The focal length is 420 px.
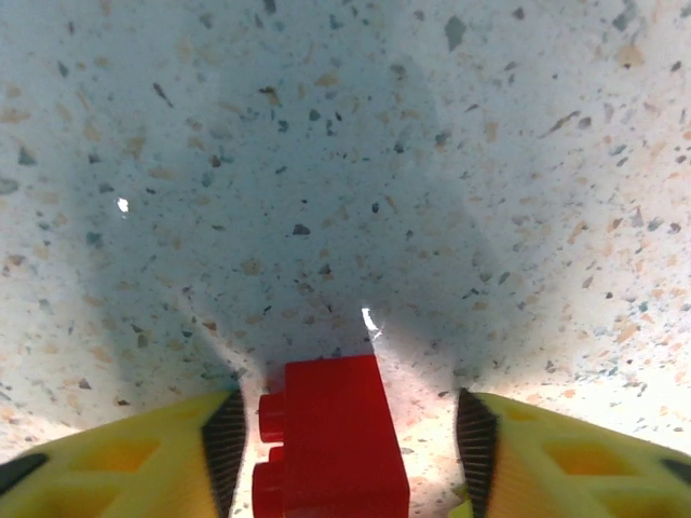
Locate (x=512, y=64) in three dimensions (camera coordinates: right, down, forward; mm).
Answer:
(26, -31, 66)

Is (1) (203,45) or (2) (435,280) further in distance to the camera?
(2) (435,280)

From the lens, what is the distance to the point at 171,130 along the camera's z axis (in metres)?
0.065

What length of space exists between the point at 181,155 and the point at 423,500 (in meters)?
0.107

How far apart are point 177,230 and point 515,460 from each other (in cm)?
6.6

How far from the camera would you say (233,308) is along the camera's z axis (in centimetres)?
8.0

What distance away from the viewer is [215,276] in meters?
0.077

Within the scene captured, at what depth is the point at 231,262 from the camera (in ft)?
0.250

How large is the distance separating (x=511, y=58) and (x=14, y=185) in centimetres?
8.1

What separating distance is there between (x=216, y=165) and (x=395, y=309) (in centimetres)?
4.3

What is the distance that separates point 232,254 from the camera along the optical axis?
0.075 meters

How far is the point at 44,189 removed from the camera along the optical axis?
0.067m

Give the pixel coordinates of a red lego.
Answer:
[329, 437]

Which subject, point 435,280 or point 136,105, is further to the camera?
point 435,280

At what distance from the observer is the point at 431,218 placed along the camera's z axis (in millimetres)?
77

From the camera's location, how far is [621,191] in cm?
7.8

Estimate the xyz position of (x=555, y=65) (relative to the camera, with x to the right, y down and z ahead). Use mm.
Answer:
(34, -31, 67)
